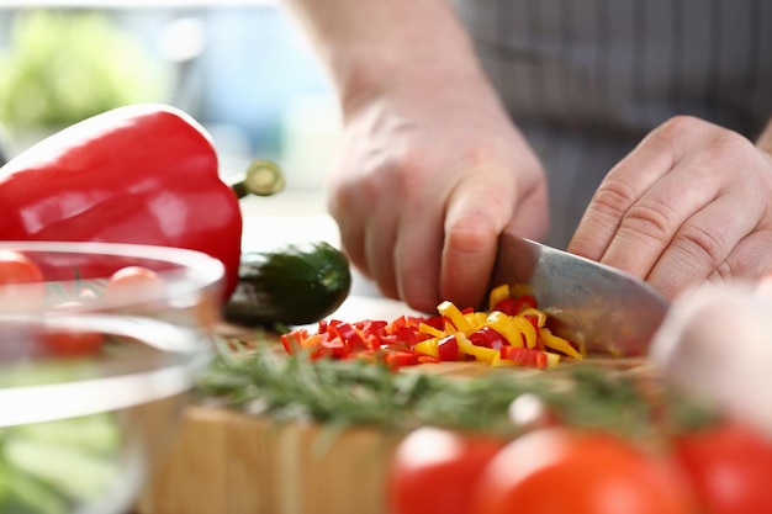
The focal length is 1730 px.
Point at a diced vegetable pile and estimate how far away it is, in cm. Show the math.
Location: (444, 335)
Edge pixels: (281, 340), (570, 340)
Span in the image = 570 - 281 = 289 px
Actual span ~ 16.2 cm
Distance = focal length * actual span / span in the image = 1730 * 16.2 / 289 = 97.0 cm
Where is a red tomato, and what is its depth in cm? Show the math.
Location: (133, 286)
Edge pixels: (105, 289), (163, 284)
Span in the image = sqrt((163 - 105)**2 + (289 - 284)**2) = 58 px
Actual span ~ 2.6 cm
Distance = focal length * actual span / span in the image = 1730 * 2.6 / 58 = 77.6 cm
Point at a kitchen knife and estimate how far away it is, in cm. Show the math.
Location: (583, 296)
Edge pixels: (498, 252), (652, 334)
Span in the image = sqrt((652 - 498)**2 + (334 - 252)**2) = 174 px
Actual span ~ 9.6 cm
Distance = focal length * actual span / span in the image = 1730 * 9.6 / 174 = 95.4 cm
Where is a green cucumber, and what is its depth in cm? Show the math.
Location: (289, 285)
Edge pixels: (226, 305), (349, 269)
Span in the image = sqrt((349 - 226)**2 + (305 - 269)**2) = 128 px
Actual span ~ 8.3 cm
Distance = focal length * actual span / span in the image = 1730 * 8.3 / 128 = 112.2 cm
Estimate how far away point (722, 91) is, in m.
1.406
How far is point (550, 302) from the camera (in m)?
1.005
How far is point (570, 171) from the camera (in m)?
1.439
